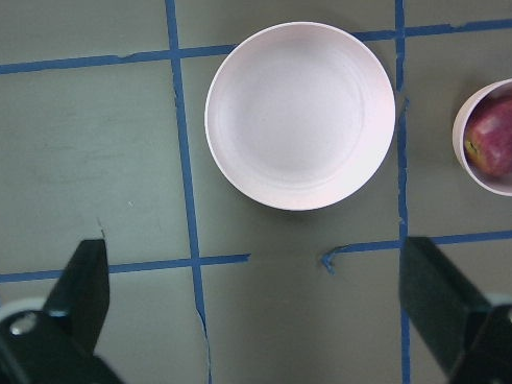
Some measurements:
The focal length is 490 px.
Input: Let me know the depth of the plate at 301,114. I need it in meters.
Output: about 0.522 m
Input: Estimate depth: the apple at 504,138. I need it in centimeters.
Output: about 46.9 cm
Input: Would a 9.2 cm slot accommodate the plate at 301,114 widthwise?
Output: no
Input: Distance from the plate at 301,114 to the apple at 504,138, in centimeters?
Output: about 19.5 cm
